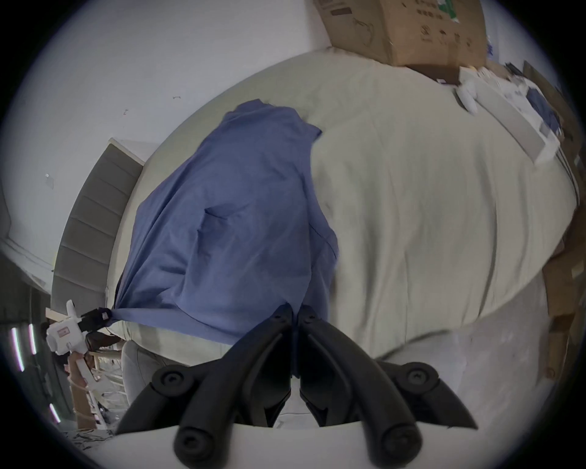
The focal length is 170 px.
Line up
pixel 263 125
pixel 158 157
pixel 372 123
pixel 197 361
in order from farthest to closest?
pixel 158 157, pixel 263 125, pixel 372 123, pixel 197 361

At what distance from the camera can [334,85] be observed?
0.316 m

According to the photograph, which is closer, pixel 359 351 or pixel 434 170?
pixel 359 351

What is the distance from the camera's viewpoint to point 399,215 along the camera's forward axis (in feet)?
0.552

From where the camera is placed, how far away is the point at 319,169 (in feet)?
0.752

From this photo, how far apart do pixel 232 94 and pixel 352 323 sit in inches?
35.99

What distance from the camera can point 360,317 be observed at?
148mm

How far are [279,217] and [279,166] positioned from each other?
8.7cm

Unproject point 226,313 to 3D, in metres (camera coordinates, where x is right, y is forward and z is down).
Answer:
(-0.080, 0.186, 0.095)

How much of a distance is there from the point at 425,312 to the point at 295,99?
47.1 cm

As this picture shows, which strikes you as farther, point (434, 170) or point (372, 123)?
point (372, 123)

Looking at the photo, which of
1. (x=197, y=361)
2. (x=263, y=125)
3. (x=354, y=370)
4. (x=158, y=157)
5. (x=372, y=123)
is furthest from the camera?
(x=158, y=157)

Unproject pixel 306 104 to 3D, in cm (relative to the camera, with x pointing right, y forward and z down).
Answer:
(2.9, 31.1, -28.5)

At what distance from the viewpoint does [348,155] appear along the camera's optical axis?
0.725 ft

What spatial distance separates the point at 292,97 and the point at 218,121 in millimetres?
282

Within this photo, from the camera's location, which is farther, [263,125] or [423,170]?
[263,125]

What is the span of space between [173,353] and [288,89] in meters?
0.677

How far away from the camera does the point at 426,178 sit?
0.168 m

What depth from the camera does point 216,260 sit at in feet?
0.718

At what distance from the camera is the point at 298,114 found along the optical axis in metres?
0.283

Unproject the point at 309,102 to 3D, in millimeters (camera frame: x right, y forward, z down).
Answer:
(38, 312, -295)

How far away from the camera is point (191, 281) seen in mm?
213

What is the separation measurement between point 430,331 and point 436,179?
0.576 ft
